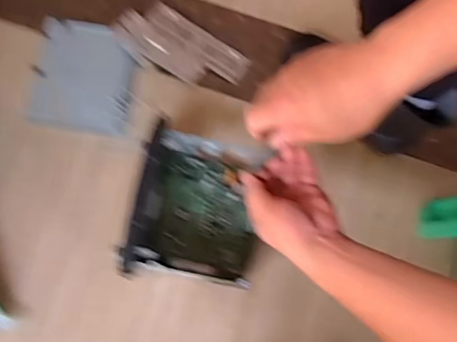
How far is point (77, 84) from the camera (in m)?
0.73
